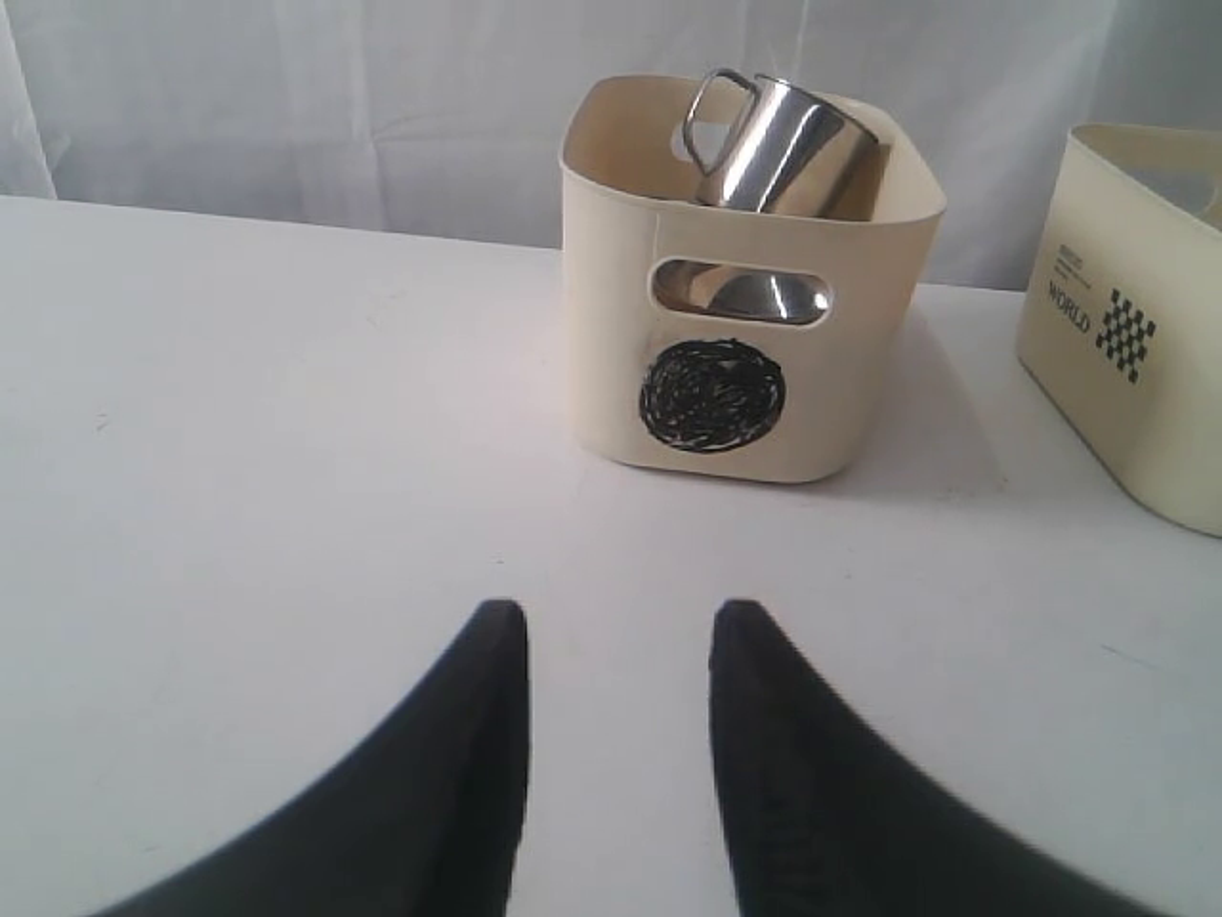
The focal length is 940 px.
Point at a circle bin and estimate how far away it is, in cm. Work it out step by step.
Position in the image: (680, 390)
Edge pixels: (564, 261), (909, 301)
Size in the image = √((909 − 564)² + (301 − 261)²) = 347 px
Actual size ≈ 15.7 cm
Distance from the camera = focal length × actual size / size in the image = 940 × 15.7 / 347 = 42.5 cm
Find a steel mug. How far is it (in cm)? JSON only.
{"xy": [787, 161], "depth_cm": 53.0}
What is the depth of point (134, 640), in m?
0.349
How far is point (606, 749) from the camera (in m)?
0.324
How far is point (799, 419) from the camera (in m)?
0.445
